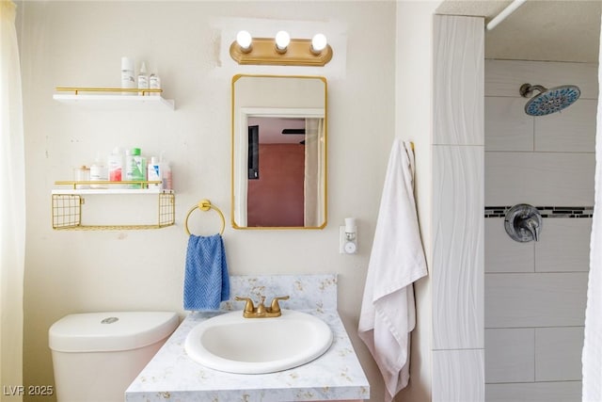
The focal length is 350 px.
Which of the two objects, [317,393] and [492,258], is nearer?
[317,393]

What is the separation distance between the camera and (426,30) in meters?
1.21

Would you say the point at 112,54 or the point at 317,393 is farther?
the point at 112,54

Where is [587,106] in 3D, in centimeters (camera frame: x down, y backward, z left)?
(-43, -160, -130)

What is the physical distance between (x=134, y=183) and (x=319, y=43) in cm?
92

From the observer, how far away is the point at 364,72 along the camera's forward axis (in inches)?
60.7

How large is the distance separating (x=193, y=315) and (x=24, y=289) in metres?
0.73

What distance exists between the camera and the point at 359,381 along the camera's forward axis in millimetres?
978

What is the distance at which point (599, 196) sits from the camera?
600mm

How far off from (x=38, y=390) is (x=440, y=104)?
1.96 m

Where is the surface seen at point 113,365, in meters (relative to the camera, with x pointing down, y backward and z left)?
(0.60, -1.29, 0.69)

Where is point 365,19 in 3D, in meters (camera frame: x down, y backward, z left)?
(-0.80, -1.54, -0.28)

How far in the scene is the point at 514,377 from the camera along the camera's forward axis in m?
1.54

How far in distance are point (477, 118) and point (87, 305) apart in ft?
5.55

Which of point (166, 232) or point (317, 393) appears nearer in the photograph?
point (317, 393)

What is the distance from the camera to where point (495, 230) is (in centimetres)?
155

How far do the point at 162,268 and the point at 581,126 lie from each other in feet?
6.47

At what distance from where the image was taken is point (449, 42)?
1151 mm

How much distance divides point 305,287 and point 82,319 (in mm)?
909

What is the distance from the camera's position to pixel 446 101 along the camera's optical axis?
116 centimetres

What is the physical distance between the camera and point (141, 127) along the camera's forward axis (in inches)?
58.6
